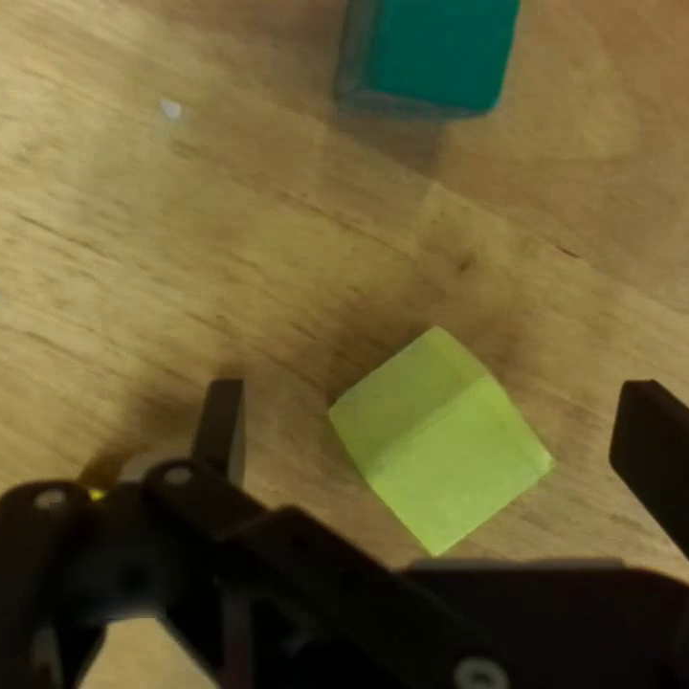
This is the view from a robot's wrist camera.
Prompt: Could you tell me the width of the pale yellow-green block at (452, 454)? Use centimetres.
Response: 3.4

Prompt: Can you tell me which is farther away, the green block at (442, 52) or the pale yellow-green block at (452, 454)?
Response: pale yellow-green block

